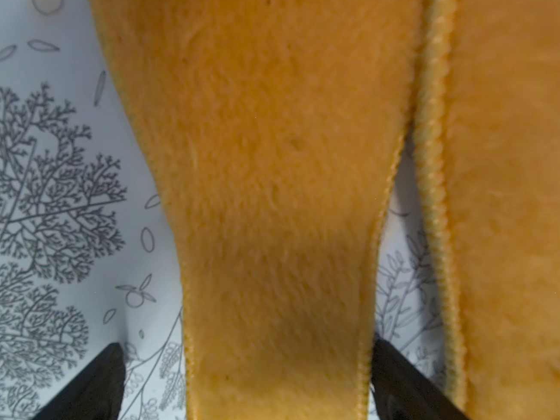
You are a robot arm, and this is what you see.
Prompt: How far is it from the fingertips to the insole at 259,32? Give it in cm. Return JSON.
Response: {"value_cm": 9.0}

